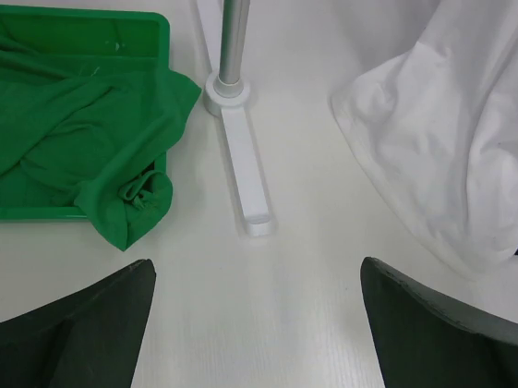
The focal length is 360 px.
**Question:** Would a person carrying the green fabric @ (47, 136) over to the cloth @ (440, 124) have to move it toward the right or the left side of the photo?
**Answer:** right

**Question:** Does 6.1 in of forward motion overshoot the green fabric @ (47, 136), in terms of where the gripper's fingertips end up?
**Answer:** nope

